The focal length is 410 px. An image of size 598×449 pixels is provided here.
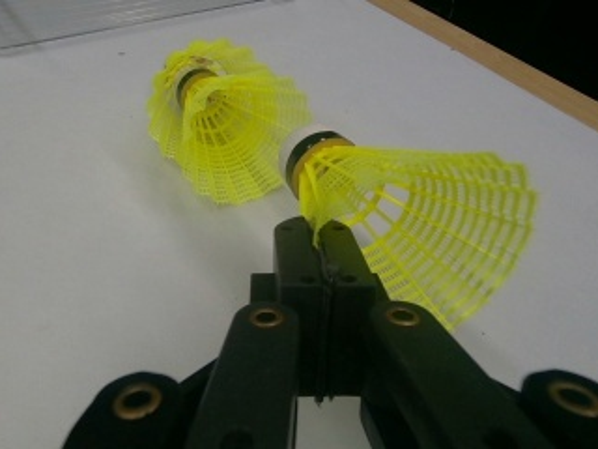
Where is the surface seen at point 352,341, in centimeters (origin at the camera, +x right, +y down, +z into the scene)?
(1.0, 2.3, 8.0)

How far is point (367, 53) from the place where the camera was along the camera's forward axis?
0.323 m

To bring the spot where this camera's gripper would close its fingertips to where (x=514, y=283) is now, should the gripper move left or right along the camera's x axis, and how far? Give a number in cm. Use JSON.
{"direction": "right", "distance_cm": 10.1}

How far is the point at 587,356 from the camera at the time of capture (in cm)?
18.1

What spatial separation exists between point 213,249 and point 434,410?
0.461 feet

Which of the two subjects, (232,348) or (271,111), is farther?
(271,111)

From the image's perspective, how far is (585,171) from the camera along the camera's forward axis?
10.67 inches

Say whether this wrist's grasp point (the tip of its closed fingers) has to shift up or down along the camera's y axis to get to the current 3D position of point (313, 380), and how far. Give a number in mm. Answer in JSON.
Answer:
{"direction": "down", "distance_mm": 25}

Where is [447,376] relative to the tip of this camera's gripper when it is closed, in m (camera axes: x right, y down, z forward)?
(0.019, 0.015, -0.054)

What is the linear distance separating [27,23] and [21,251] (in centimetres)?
20.0

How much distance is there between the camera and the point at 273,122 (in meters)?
0.209

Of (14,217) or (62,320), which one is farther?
(14,217)

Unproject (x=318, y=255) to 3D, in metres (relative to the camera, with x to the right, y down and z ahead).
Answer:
(0.004, 0.007, 0.092)

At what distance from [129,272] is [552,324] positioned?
18.7cm

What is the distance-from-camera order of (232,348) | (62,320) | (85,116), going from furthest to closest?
1. (85,116)
2. (62,320)
3. (232,348)

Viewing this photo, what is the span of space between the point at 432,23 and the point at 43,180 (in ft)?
1.303

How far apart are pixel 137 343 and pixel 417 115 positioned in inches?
8.90

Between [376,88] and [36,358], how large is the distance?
25.8 centimetres

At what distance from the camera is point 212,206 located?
0.645ft

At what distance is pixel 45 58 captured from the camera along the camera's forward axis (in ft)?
0.820

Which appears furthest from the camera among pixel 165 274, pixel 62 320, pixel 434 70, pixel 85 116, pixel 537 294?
pixel 434 70

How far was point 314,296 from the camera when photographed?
79 millimetres

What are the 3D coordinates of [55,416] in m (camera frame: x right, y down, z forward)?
(-0.080, 0.063, 0.128)

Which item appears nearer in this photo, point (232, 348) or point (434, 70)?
point (232, 348)

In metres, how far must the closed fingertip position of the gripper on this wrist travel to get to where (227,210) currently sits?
0.093

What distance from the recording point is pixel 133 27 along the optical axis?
292mm

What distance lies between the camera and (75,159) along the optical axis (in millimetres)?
200
